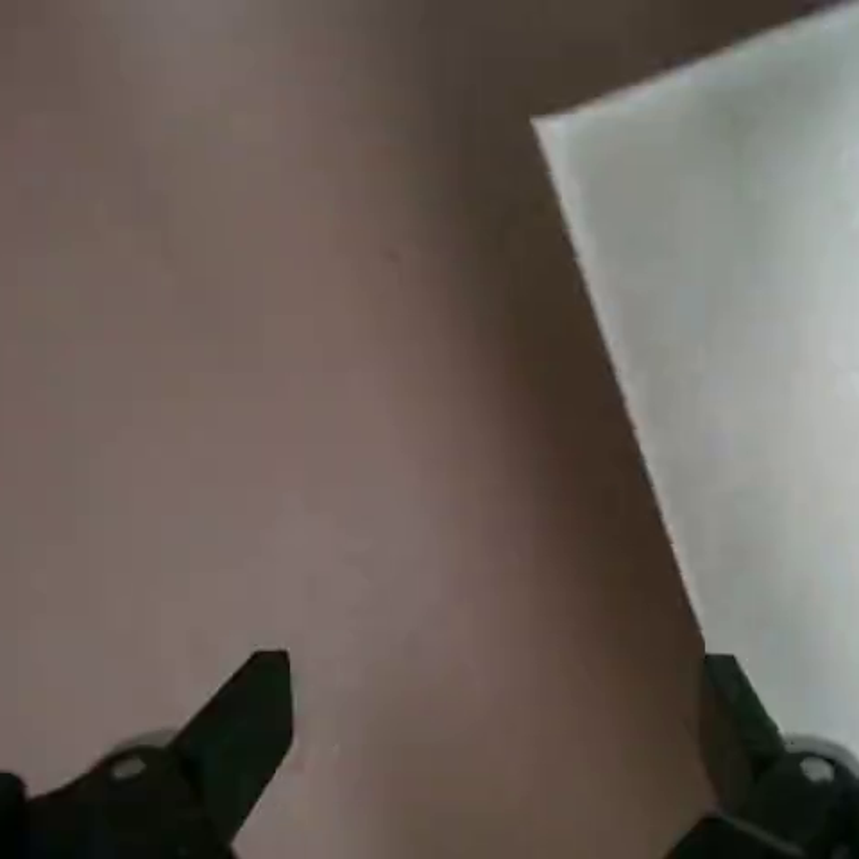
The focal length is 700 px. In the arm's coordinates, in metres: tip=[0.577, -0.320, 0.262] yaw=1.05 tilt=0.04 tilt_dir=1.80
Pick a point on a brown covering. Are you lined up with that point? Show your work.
Brown covering: at (247, 358)
Spot straight below the gripper: (516, 481)
Error right in the image ≈ -0.157 m
Error up in the image ≈ 0.075 m
Image right, in the arm's axes = (cos(yaw), sin(yaw)) = (cos(1.05), sin(1.05)) = (0.498, 0.867)
Image up, in the arm's axes = (-sin(yaw), cos(yaw)) = (-0.867, 0.498)
Move = error right × image right + error up × image up = -0.157 × (0.498, 0.867) + 0.075 × (-0.867, 0.498) = (-0.143, -0.099) m
New position = tip + move = (0.577, -0.320) + (-0.143, -0.099) = (0.434, -0.419) m
Distance to move = √((-0.143)² + (-0.099)²) = 0.174 m
Lined up (within 0.02 m)? 0.174 ≥ 0.02, so no
